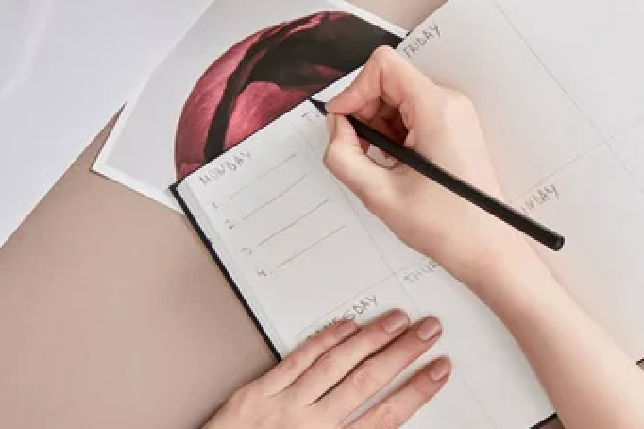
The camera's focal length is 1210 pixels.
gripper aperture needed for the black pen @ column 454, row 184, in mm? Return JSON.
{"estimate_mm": 8}
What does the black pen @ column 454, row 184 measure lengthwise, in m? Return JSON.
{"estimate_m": 0.152}
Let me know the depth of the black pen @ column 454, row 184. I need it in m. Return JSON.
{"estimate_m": 0.633}
